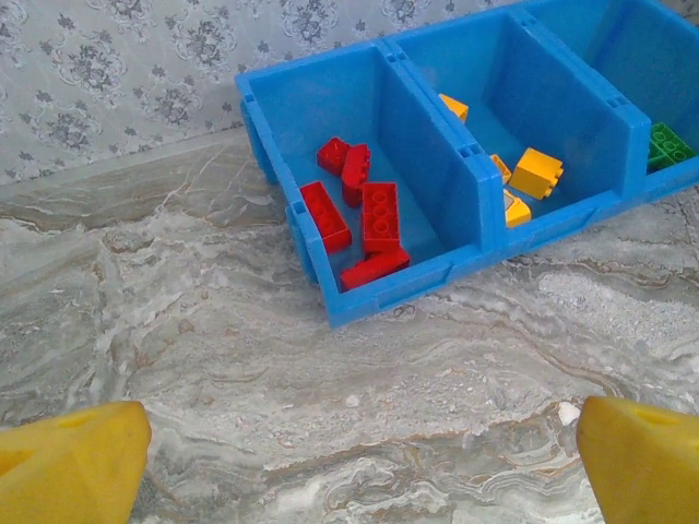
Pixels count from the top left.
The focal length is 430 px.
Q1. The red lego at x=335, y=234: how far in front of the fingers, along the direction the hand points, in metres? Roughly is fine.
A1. 0.29 m

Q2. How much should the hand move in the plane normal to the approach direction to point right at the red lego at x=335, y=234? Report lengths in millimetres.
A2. 22 mm left / 72 mm down

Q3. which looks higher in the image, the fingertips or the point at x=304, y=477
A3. the fingertips

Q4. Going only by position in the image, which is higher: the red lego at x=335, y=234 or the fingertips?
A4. the red lego at x=335, y=234

